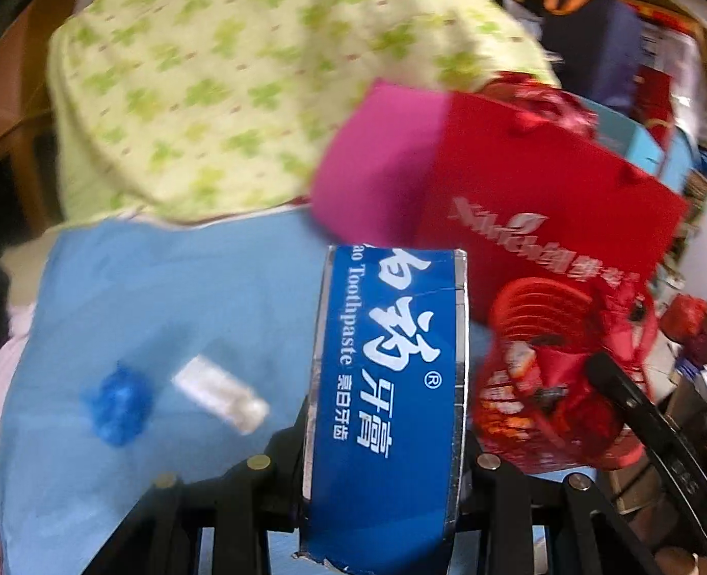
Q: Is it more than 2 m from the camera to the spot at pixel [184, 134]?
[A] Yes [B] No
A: [B] No
